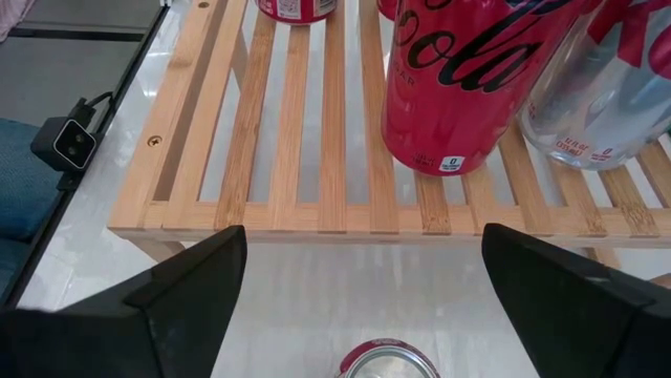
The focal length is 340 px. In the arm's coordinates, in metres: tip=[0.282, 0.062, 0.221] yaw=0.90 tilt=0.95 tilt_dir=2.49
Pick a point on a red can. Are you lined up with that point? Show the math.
Red can: pixel (388, 361)
Spot straight below the gripper: (353, 353)
Offset right in the image: about 0.016 m
Offset up in the image: about -0.020 m
Image right, in the arm's axes = (cos(yaw), sin(yaw)) = (cos(0.90), sin(0.90)) = (0.622, 0.783)
Image up, in the arm's axes = (-sin(yaw), cos(yaw)) = (-0.783, 0.622)
Move = offset right * image right + offset up * image up = 0.016 * (0.622, 0.783) + (-0.020) * (-0.783, 0.622) = (0.026, 0.000) m
Target = tip + move = (0.282, 0.062) + (0.026, 0.000) = (0.308, 0.062) m
Length of the move = sqrt(0.026^2 + 0.000^2) = 0.026 m
Lined up (within 0.02 m)? 0.026 >= 0.02, so no
